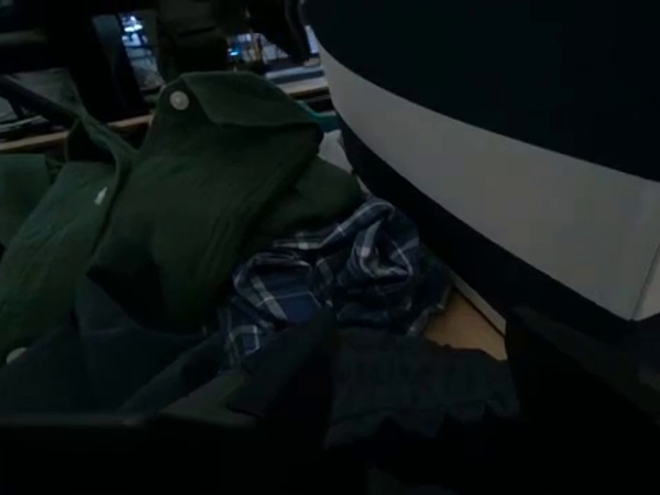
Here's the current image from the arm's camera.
Looking at this frame, how far are the fingertips from the dark garment seen at (403, 392) (mm)?
Answer:
about 59 millimetres
